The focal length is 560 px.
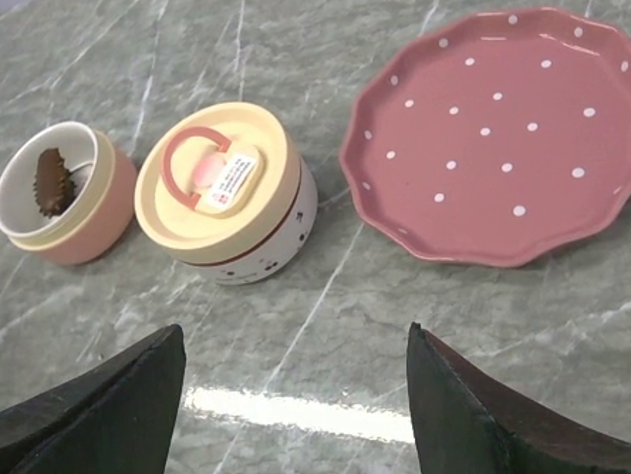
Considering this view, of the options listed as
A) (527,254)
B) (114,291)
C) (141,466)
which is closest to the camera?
(141,466)

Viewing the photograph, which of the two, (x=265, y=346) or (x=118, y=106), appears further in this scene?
(x=118, y=106)

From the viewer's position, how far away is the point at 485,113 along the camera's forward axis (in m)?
0.381

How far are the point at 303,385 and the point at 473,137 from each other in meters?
0.197

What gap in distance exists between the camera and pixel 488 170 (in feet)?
1.184

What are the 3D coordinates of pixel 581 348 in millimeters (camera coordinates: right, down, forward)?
(144, 60, 300)

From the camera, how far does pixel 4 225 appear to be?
449 mm

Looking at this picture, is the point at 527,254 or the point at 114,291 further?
the point at 114,291

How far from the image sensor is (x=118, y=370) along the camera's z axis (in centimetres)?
10.7

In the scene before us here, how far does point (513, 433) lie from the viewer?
0.075 meters

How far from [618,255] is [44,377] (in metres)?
0.416

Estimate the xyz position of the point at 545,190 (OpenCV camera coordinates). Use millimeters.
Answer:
(139, -28, 340)

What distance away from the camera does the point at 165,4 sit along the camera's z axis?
23.92 inches

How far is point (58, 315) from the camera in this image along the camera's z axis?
45.9 cm

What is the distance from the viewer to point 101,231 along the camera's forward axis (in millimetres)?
446

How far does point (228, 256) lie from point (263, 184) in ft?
0.169

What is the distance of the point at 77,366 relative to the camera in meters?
0.426

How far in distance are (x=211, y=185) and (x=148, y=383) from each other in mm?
261

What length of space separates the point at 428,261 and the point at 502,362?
0.072 m

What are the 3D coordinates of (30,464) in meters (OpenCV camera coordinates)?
(-0.036, 0.029, 0.069)

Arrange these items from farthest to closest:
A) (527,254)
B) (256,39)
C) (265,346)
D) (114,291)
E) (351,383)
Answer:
(256,39), (114,291), (265,346), (351,383), (527,254)

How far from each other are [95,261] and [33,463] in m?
0.429

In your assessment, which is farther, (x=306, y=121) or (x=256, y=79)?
(x=256, y=79)
